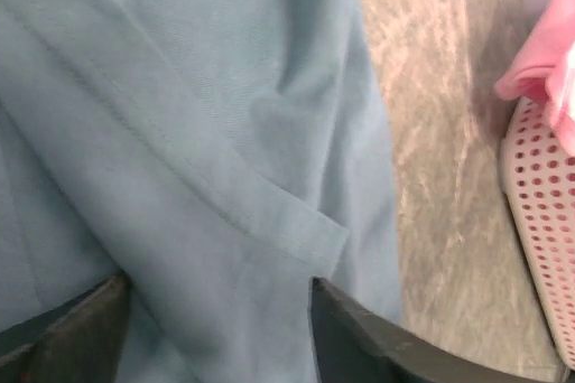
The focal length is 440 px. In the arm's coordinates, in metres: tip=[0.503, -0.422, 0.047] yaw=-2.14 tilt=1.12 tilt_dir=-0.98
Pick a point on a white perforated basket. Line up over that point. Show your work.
White perforated basket: pixel (548, 185)
Going straight down, the gripper lands at: (194, 283)
Error right in the picture ~ 0.303 m
Error up in the picture ~ 0.073 m
Picture right, in the arm's axes = (cos(yaw), sin(yaw)) = (cos(-2.14), sin(-2.14)) = (-0.539, -0.842)
Picture up, in the arm's axes = (-sin(yaw), cos(yaw)) = (0.842, -0.539)
Move = error right * picture right + error up * picture up = 0.303 * (-0.539, -0.842) + 0.073 * (0.842, -0.539) = (-0.102, -0.294) m
New position = tip + move = (0.503, -0.422) + (-0.102, -0.294) = (0.401, -0.716) m
Length of the move = sqrt((-0.102)**2 + (-0.294)**2) = 0.311 m
Lined up before moving (within 0.02 m)? 0.311 >= 0.02, so no
